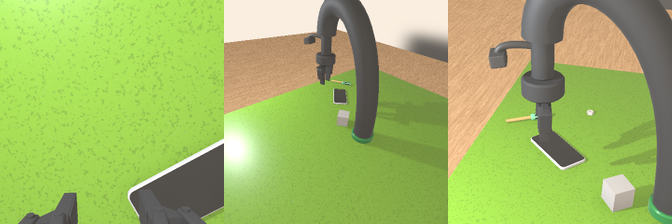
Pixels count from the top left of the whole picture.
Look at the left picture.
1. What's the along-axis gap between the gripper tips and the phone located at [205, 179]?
About 10.7cm.
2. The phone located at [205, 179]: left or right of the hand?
Right.
